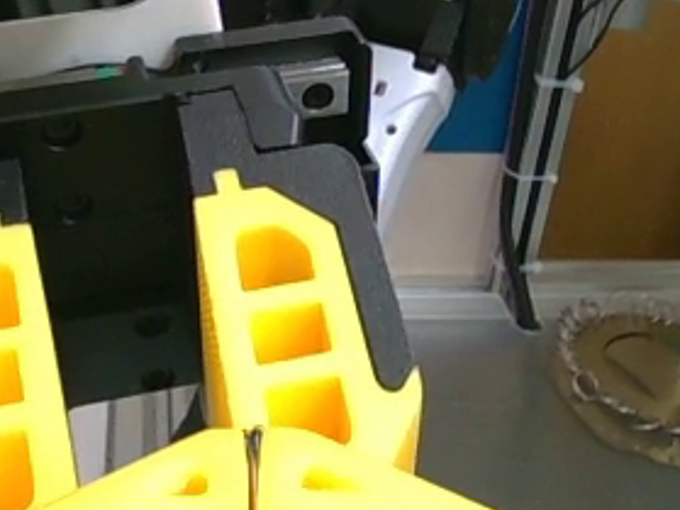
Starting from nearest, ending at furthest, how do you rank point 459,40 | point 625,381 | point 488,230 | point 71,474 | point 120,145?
point 71,474 → point 120,145 → point 459,40 → point 625,381 → point 488,230

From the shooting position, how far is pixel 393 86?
19.30 inches

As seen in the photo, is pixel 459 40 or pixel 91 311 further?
pixel 459 40

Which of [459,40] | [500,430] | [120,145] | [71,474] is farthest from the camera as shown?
[500,430]

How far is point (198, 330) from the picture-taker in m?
0.179

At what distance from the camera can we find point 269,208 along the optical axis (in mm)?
140

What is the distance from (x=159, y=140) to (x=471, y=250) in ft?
2.377

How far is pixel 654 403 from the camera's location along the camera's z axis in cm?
75.7

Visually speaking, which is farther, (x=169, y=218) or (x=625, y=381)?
(x=625, y=381)

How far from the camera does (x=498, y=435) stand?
0.716 meters

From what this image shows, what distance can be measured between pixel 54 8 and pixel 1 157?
1.07 inches

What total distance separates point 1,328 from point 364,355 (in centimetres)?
5.1

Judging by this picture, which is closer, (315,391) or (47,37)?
(315,391)

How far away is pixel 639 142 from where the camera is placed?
1.088m

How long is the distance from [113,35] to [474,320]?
681 millimetres

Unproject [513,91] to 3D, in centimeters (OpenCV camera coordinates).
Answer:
(13.9, -13.3, 78.4)

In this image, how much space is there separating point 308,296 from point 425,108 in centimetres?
37.4

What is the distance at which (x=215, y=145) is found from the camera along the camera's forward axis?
0.146 meters

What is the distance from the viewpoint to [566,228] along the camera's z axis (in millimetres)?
1131

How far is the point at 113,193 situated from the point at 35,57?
33mm

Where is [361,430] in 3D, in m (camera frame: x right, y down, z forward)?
(0.002, 0.021, 0.124)

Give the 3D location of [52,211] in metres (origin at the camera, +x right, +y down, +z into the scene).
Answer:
(-0.048, -0.007, 0.155)

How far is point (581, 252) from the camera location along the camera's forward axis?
1155 millimetres
